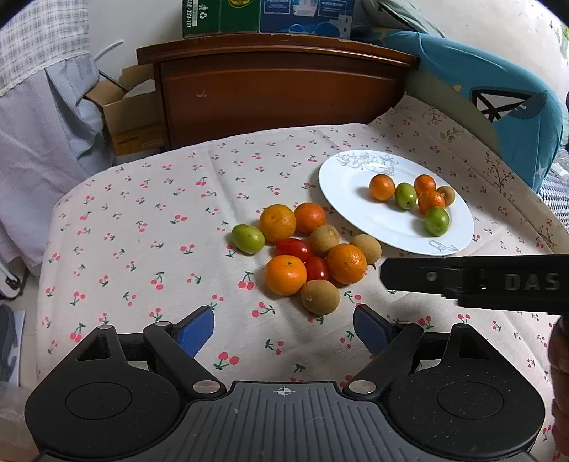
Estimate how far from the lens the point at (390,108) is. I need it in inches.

around 17.6 inches

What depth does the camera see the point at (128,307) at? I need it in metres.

around 0.188 metres

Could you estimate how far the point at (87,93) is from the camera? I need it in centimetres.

around 38.4 centimetres

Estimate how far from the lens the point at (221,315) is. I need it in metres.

around 0.193 metres

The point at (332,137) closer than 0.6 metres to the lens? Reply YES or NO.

YES

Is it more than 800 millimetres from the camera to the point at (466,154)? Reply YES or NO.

NO

